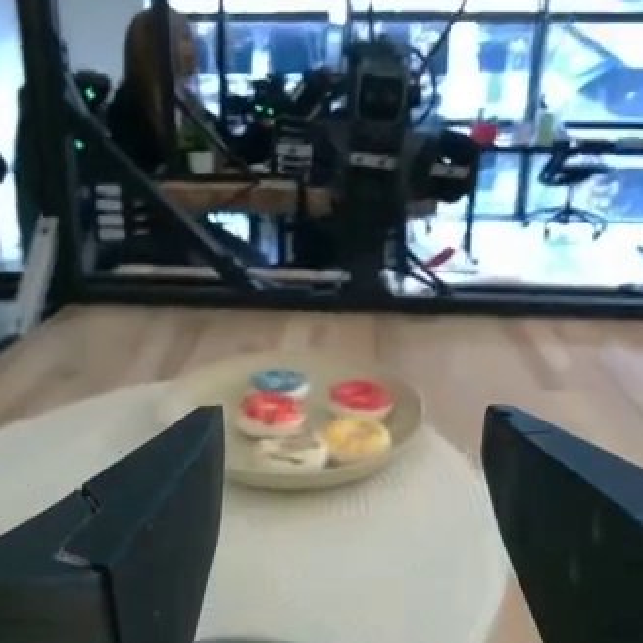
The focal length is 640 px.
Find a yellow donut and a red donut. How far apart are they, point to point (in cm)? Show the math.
Yellow donut: pixel (359, 442), depth ~ 43.2 cm
Red donut: pixel (359, 395), depth ~ 50.0 cm
Gap in the image plane ~ 2.6 cm
Depth gap = 50.0 - 43.2 = 6.8 cm
Total distance = sqrt(gap in the image plane**2 + depth gap**2) = sqrt(2.6**2 + 6.8**2) = 7.3 cm
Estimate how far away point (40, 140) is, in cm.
70.9
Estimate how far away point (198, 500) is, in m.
0.09
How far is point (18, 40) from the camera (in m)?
0.69
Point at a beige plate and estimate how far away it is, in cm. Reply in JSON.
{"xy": [212, 385], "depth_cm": 53.1}
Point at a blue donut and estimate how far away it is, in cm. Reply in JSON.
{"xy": [273, 381], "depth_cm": 51.8}
